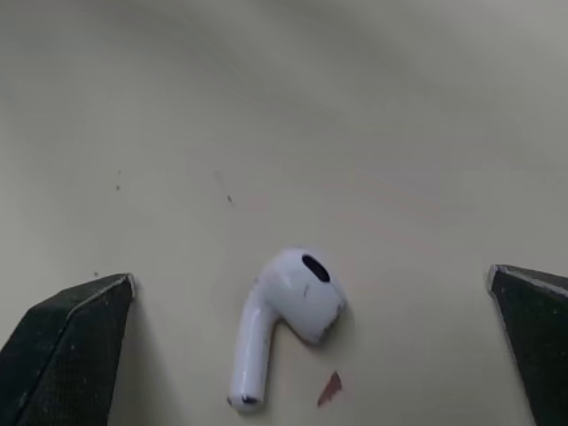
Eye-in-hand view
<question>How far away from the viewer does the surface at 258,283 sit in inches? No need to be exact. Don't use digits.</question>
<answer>four inches</answer>
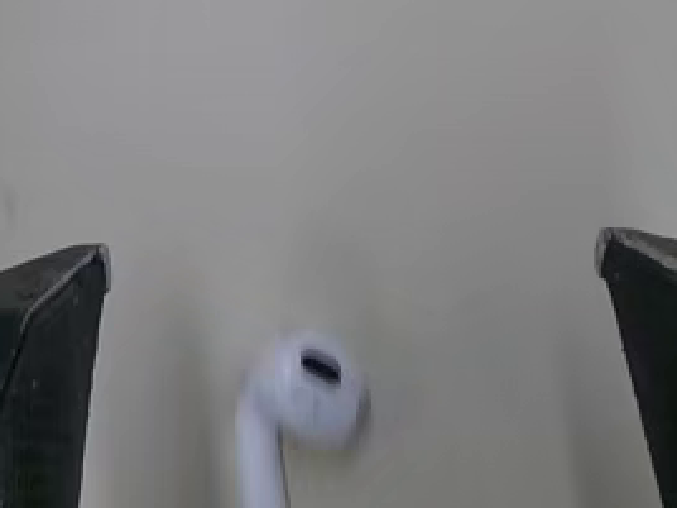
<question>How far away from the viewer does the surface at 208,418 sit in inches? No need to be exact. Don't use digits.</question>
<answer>six inches</answer>
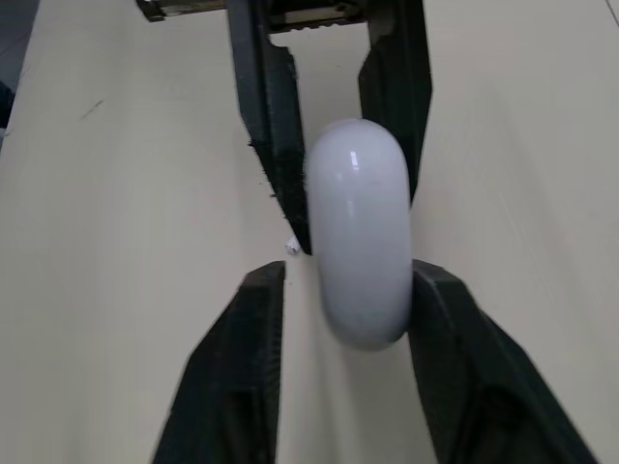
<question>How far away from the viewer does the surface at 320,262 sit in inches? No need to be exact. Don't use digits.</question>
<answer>three inches</answer>
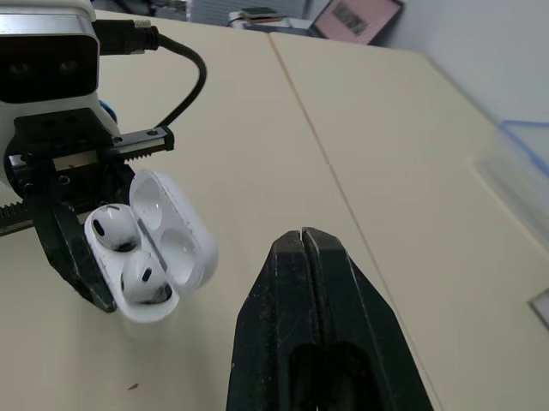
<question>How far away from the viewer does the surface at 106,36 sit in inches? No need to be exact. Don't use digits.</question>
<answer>six inches</answer>
